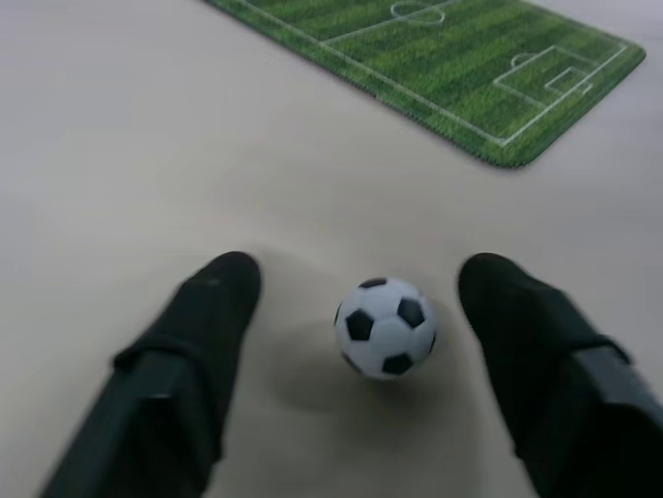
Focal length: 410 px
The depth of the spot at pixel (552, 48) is 221 mm.
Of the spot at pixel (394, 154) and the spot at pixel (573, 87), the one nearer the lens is the spot at pixel (394, 154).
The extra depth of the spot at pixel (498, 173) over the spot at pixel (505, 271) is 52 mm.
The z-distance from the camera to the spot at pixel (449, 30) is 221 mm.
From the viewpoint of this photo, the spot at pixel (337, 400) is 87 mm away.
